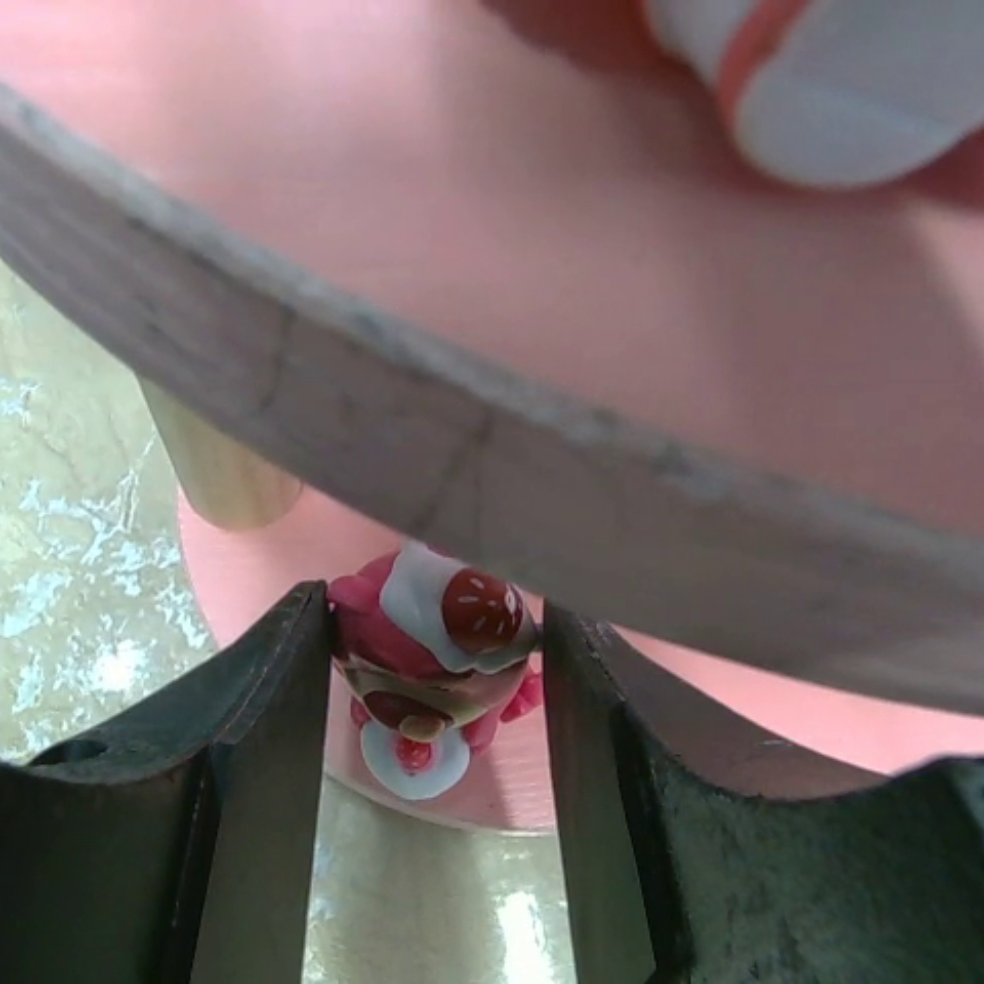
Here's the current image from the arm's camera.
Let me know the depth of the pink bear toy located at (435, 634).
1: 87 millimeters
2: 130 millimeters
2
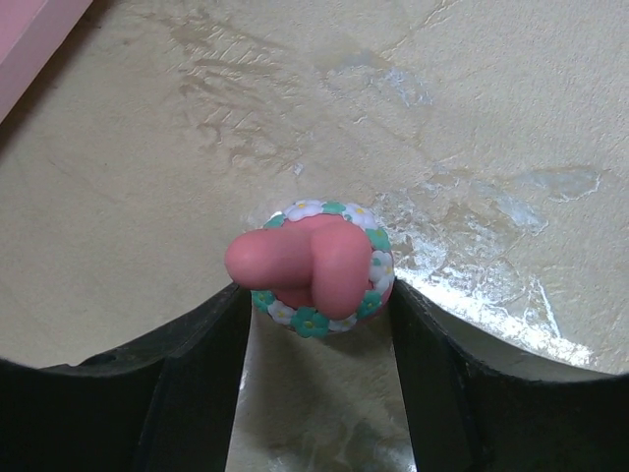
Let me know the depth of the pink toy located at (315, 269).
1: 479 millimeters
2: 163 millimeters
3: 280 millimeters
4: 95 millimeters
4
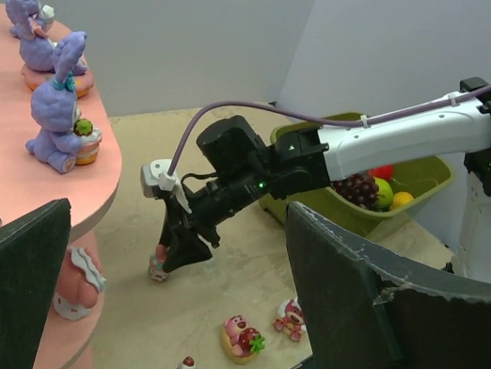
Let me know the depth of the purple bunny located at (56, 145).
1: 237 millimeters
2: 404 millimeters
1
